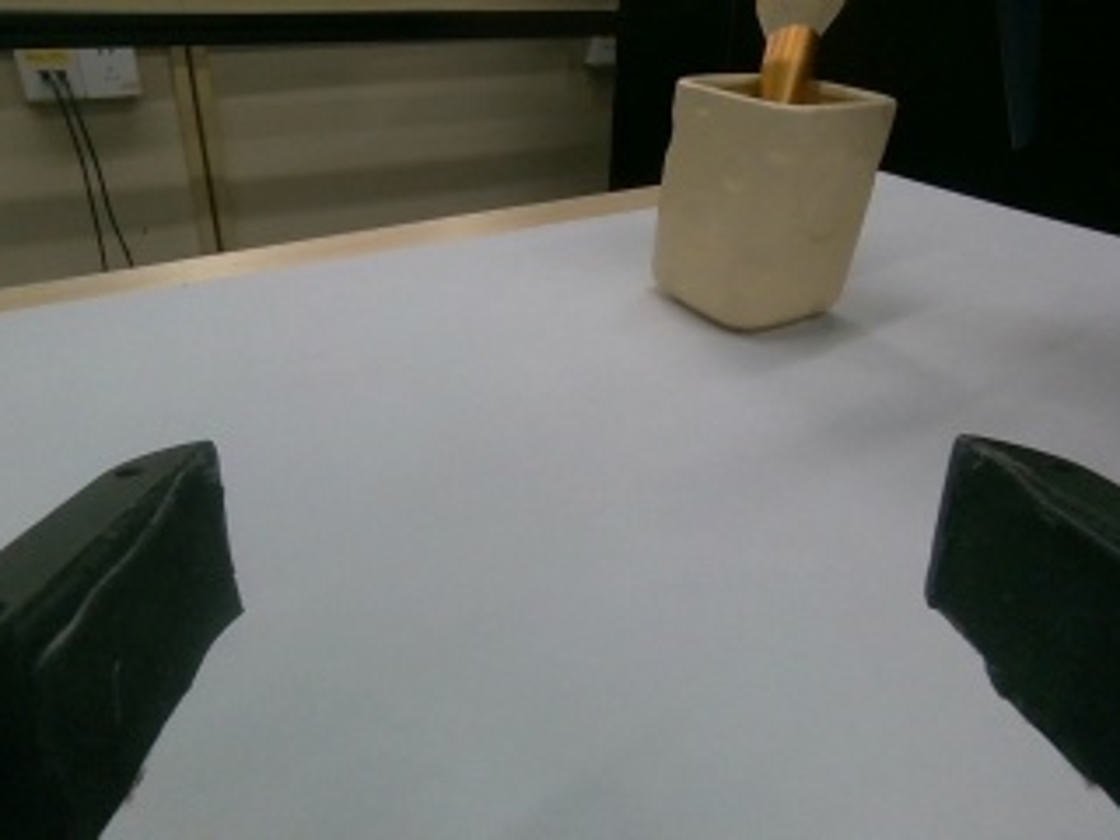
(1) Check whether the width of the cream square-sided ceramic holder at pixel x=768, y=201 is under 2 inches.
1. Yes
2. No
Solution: 2. No
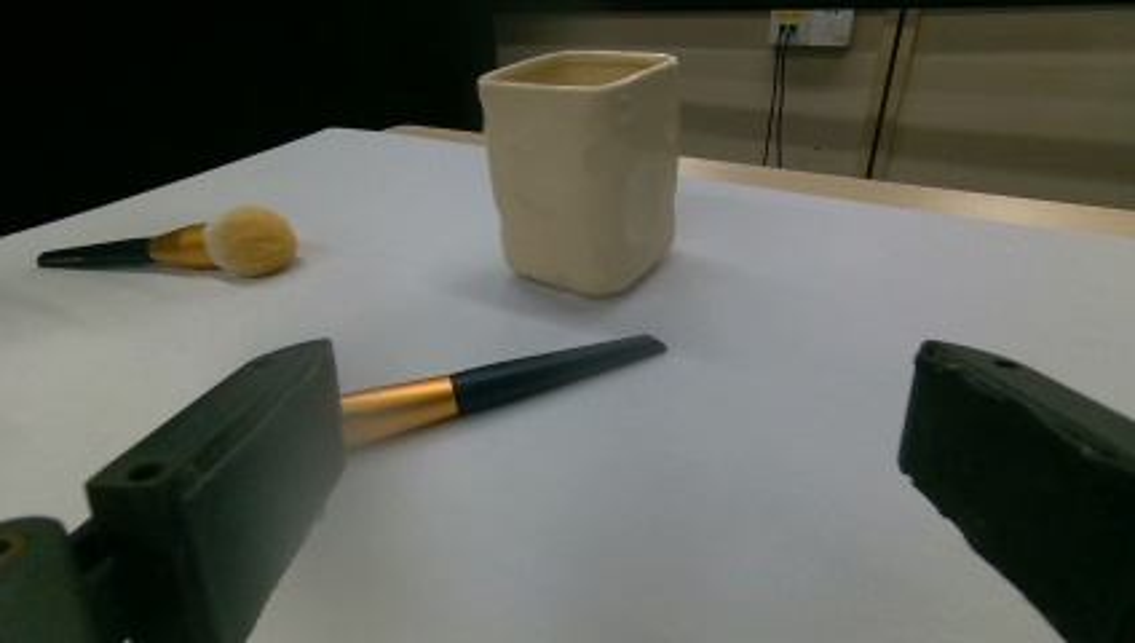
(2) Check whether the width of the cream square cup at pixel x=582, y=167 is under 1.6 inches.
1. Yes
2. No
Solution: 2. No
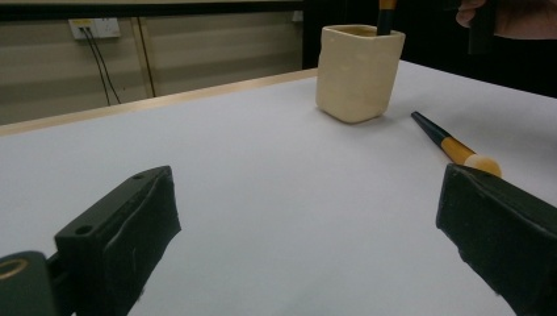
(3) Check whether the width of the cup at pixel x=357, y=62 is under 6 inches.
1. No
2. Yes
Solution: 2. Yes
